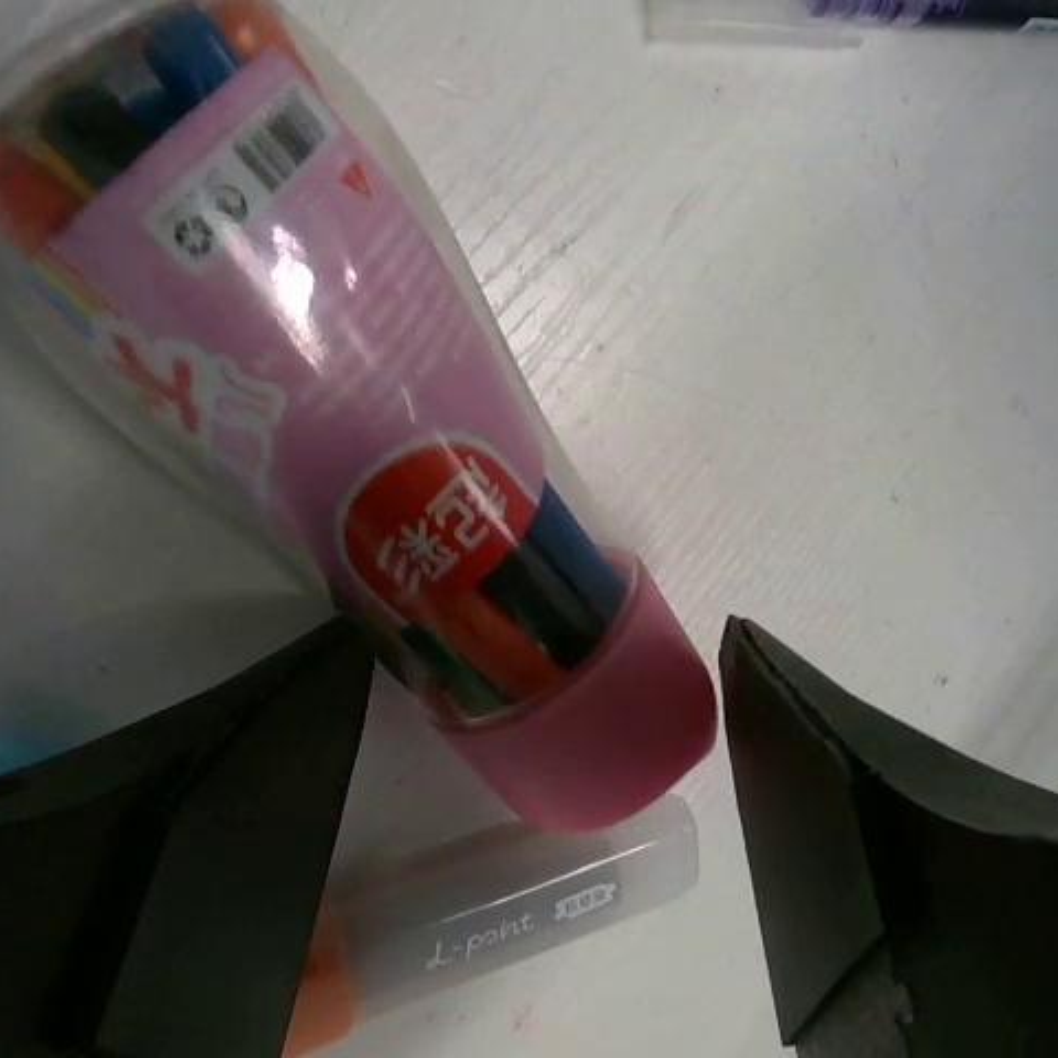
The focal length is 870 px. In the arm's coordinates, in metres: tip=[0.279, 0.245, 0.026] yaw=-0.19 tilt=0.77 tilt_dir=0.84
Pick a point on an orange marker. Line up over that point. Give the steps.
Orange marker: at (20, 199)
Where the gripper would land: (541, 638)
Gap right in the picture ≈ -0.067 m
Gap up in the picture ≈ 0.064 m
Picture right, in the arm's axes = (cos(yaw), sin(yaw)) = (cos(-0.19), sin(-0.19)) = (0.982, -0.189)
Picture up, in the arm's axes = (-sin(yaw), cos(yaw)) = (0.189, 0.982)
Move = gap right * picture right + gap up * picture up = -0.067 * (0.982, -0.189) + 0.064 * (0.189, 0.982) = (-0.054, 0.076) m
Goal = tip + move = (0.279, 0.245) + (-0.054, 0.076) = (0.225, 0.321) m
Length of the move = sqrt((-0.054)^2 + 0.076^2) = 0.093 m
Lined up before moving (within 0.02 m)? 0.093 >= 0.02, so no
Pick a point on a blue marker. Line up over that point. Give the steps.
Blue marker: at (192, 60)
Where the gripper would land: (541, 638)
Gap right in the picture ≈ -0.051 m
Gap up in the picture ≈ 0.078 m
Picture right, in the arm's axes = (cos(yaw), sin(yaw)) = (cos(-0.19), sin(-0.19)) = (0.982, -0.189)
Picture up, in the arm's axes = (-sin(yaw), cos(yaw)) = (0.189, 0.982)
Move = gap right * picture right + gap up * picture up = -0.051 * (0.982, -0.189) + 0.078 * (0.189, 0.982) = (-0.035, 0.086) m
Goal = tip + move = (0.279, 0.245) + (-0.035, 0.086) = (0.244, 0.331) m
Length of the move = sqrt((-0.035)^2 + 0.086^2) = 0.093 m
Lined up before moving (within 0.02 m)? 0.093 >= 0.02, so no
